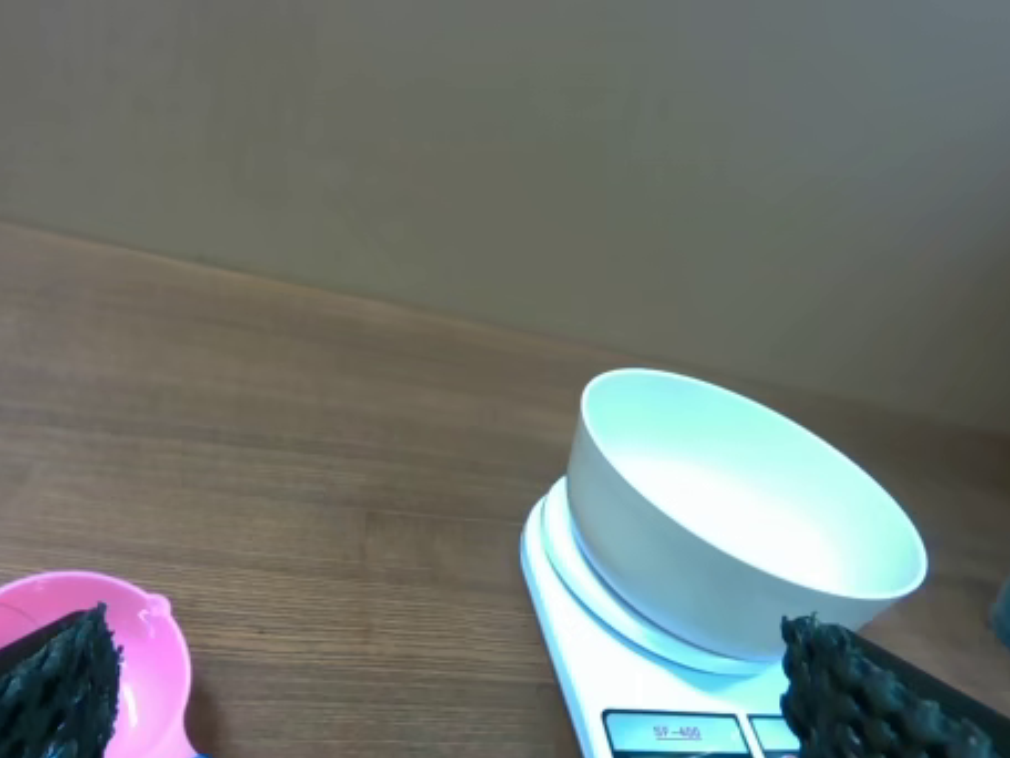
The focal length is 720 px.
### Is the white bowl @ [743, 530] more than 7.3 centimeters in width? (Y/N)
Y

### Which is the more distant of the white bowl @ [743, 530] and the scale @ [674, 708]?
It's the white bowl.

